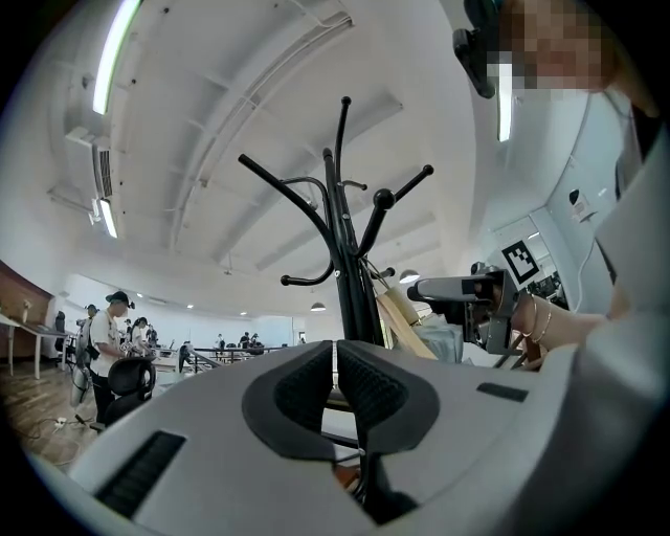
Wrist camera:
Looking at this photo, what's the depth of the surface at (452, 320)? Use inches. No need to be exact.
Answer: The camera is 7 in from the surface at (452, 320).
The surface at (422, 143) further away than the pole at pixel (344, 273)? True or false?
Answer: true
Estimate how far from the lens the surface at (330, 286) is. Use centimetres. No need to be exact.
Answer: 600 cm from the camera.
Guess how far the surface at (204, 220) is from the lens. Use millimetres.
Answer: It's 2591 mm away.
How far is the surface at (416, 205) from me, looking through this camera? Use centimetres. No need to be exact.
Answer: That's 315 cm.
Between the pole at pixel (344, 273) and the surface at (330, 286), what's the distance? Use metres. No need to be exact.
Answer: I get 5.82 m.
